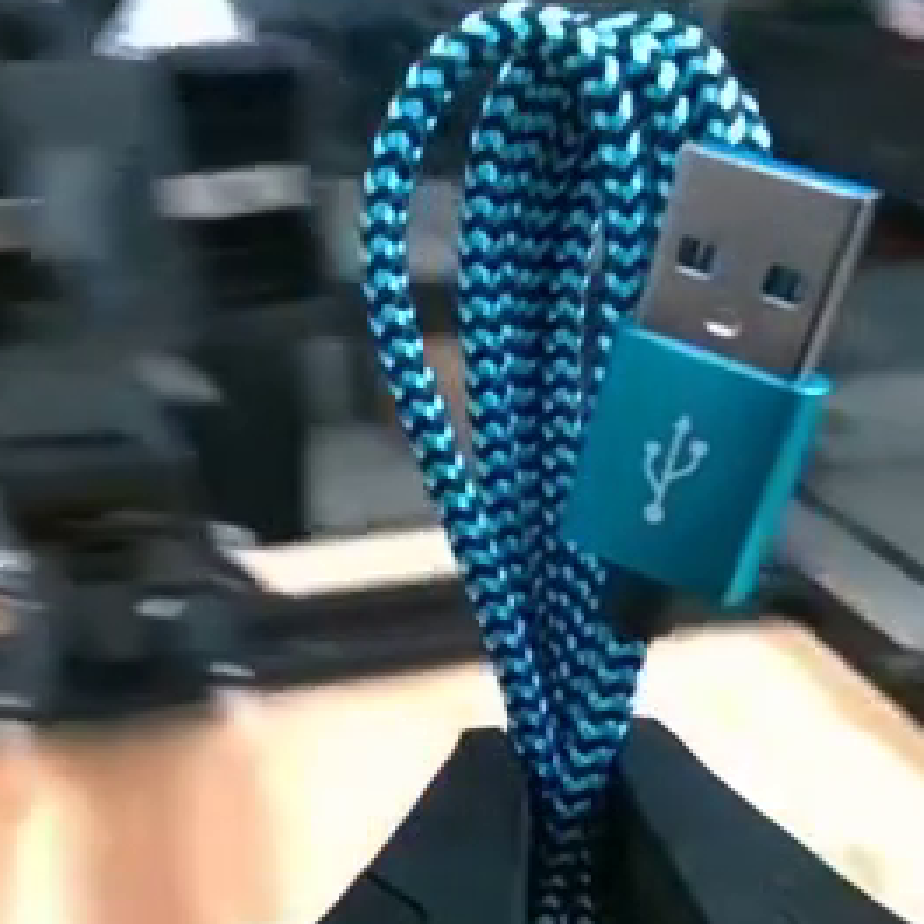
Input: Any idea how wide the plug at (715, 390) is?
Output: 1.5 cm
Input: What's the range from the camera to the plug at (715, 390)?
Output: 8.2 cm
Input: So how long's the plug at (715, 390)?
Output: 3.6 cm
